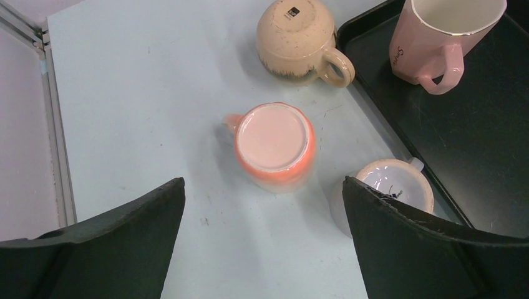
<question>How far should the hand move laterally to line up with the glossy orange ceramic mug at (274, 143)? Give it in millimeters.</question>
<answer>right by 10 millimetres</answer>
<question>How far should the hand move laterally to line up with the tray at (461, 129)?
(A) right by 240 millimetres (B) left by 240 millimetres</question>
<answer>(A) right by 240 millimetres</answer>
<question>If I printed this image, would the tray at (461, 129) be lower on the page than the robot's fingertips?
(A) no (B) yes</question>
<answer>(A) no</answer>
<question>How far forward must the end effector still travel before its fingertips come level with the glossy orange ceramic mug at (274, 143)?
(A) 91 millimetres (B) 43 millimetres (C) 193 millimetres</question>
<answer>(A) 91 millimetres</answer>
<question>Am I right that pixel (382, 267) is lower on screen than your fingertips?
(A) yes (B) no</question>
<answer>(A) yes</answer>
